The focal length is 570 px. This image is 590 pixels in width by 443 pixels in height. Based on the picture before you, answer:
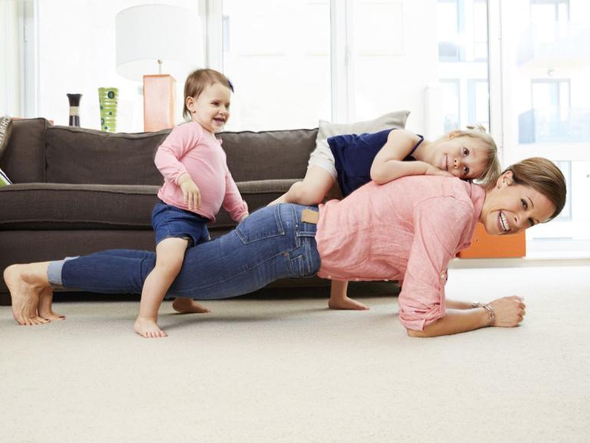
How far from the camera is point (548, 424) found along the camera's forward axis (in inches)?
31.9

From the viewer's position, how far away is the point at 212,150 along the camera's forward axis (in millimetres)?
1749

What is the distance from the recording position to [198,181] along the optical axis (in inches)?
67.5

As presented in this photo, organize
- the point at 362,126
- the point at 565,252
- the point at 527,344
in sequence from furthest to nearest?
the point at 565,252 > the point at 362,126 > the point at 527,344

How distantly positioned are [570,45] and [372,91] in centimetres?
159

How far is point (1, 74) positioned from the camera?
13.2 feet

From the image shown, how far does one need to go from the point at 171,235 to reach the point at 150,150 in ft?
4.20

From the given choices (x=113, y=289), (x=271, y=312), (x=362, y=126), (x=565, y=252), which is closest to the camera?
(x=113, y=289)

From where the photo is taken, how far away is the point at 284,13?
4.40m

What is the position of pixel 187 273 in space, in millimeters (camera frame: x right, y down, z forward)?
(-295, 143, 1572)

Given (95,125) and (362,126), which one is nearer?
(362,126)

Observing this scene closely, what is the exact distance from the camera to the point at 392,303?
2.07m

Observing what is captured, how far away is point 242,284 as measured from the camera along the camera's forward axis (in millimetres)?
1561

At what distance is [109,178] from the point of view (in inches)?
108

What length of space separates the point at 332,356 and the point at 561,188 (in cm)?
66

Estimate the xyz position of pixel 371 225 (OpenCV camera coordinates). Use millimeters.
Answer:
(192, 11, 1446)

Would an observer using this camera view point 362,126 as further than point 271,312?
Yes

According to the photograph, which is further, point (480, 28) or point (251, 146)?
point (480, 28)

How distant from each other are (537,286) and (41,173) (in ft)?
7.77

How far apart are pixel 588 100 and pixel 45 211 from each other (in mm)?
4077

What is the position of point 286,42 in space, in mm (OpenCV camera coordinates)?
(-66, -1382, 4407)

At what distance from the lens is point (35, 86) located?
4.26 m

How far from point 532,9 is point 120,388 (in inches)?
174
